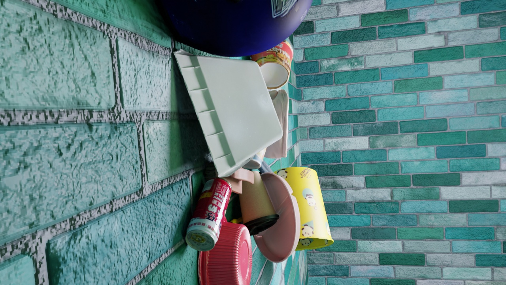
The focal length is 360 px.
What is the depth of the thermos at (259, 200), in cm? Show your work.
Edges: (243, 181), (265, 230)
True size parallel to the image plane: about 12.9 cm
Size in the image = sqrt((265 - 243)^2 + (230 - 181)^2) = 54 px
Distance from the camera = focal length * true size / size in the image = 360 * 12.9 / 54 = 86.0 cm
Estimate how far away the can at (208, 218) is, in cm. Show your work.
Edges: (222, 179), (196, 250)
True size parallel to the image plane: about 13.2 cm
Size in the image = sqrt((222 - 196)^2 + (250 - 179)^2) = 76 px
Distance from the camera = focal length * true size / size in the image = 360 * 13.2 / 76 = 62.5 cm
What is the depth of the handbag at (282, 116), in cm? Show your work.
Edges: (281, 89), (275, 158)
True size parallel to the image plane: about 21.4 cm
Size in the image = sqrt((281 - 275)^2 + (158 - 89)^2) = 69 px
Distance from the camera = focal length * true size / size in the image = 360 * 21.4 / 69 = 111.7 cm
